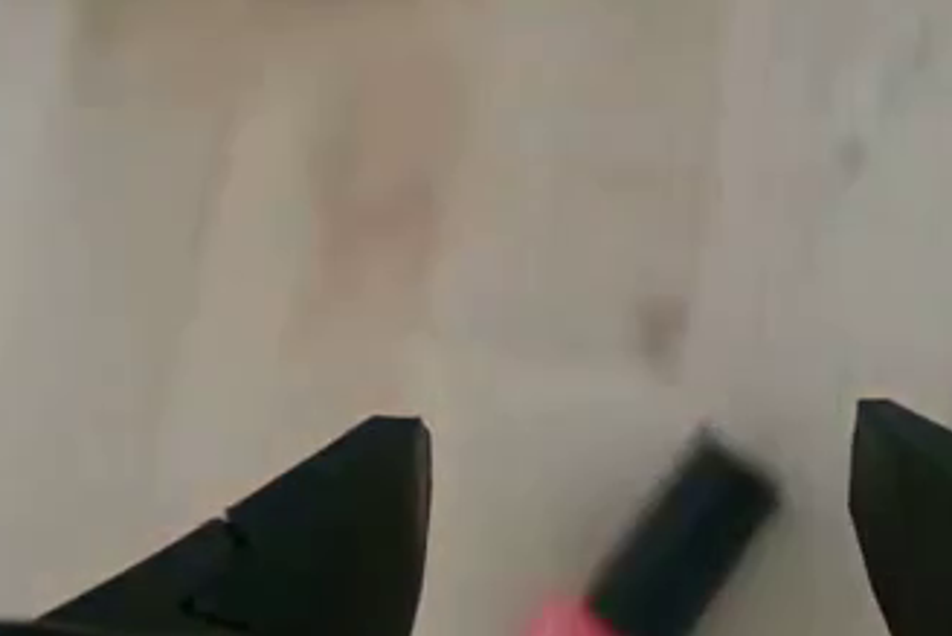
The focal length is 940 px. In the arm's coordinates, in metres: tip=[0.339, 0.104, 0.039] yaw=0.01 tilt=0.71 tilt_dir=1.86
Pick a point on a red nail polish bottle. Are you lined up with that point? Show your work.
Red nail polish bottle: at (616, 614)
Going straight down, the gripper lands at: (675, 468)
Error right in the picture: about -0.008 m
Error up in the picture: about -0.021 m
Picture right, in the arm's axes = (cos(yaw), sin(yaw)) = (cos(0.01), sin(0.01)) = (1.000, 0.010)
Picture up, in the arm's axes = (-sin(yaw), cos(yaw)) = (-0.010, 1.000)
Move = error right * picture right + error up * picture up = -0.008 * (1.000, 0.010) + (-0.021) * (-0.010, 1.000) = (-0.008, -0.021) m
Target = tip + move = (0.339, 0.104) + (-0.008, -0.021) = (0.331, 0.083) m
Length of the move = sqrt((-0.008)^2 + (-0.021)^2) = 0.022 m
Lined up (within 0.02 m)? 0.022 >= 0.02, so no
